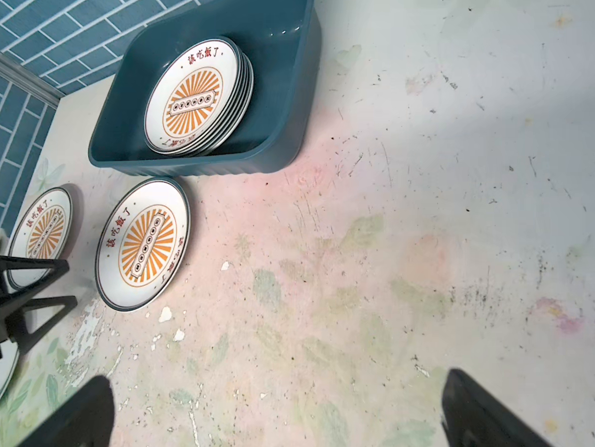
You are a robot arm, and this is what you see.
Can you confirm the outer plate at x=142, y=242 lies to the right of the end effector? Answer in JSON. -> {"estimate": false}
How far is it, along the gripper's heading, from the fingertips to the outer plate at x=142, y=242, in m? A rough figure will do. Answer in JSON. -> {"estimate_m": 0.35}
